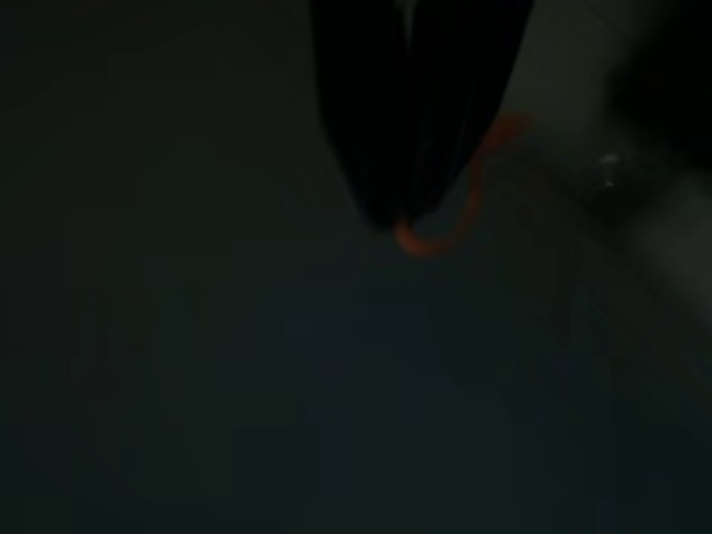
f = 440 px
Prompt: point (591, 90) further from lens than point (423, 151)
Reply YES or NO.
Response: YES

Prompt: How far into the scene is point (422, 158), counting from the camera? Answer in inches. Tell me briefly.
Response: Depth: 3 inches.

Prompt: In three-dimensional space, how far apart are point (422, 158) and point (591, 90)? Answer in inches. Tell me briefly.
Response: About 36 inches, straight-line.

